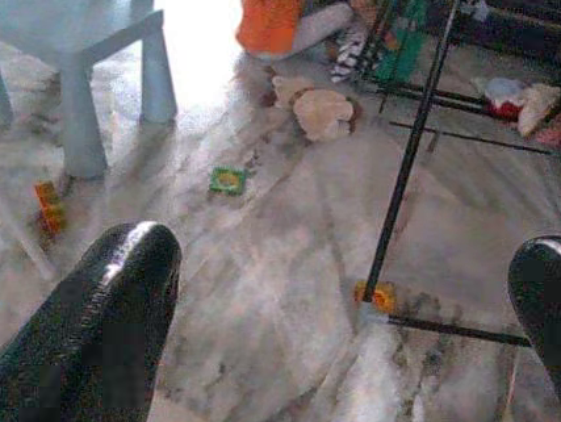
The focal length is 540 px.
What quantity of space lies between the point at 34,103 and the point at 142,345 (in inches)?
48.46

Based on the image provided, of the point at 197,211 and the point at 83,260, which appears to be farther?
the point at 197,211

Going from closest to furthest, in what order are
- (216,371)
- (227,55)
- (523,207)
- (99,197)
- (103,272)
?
(103,272) → (216,371) → (99,197) → (523,207) → (227,55)

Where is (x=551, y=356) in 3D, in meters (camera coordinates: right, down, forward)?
(0.046, 0.025, 0.088)

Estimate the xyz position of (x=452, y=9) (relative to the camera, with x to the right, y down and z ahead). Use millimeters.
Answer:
(233, -273, 716)

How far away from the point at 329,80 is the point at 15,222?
2.985 ft

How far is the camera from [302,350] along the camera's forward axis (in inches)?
34.90

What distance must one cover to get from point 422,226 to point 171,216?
1.693ft

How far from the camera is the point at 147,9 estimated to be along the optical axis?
3.403 feet

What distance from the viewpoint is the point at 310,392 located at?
84.0 cm

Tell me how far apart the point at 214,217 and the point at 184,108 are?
1.110 feet

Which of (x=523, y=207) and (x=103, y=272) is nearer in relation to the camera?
(x=103, y=272)

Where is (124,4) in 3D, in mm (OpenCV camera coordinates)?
(-292, -387, 1033)

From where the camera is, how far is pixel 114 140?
1148 mm

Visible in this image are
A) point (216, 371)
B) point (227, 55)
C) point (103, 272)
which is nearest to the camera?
point (103, 272)

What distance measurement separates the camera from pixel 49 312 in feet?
0.235

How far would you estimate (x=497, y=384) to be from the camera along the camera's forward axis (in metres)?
0.901

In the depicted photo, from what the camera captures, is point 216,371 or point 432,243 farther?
point 432,243

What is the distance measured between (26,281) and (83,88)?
33.7 centimetres

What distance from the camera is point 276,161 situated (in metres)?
1.195

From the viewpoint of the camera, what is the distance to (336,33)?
1.438 meters

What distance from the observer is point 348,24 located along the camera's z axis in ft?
4.605

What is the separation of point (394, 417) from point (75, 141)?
735 mm
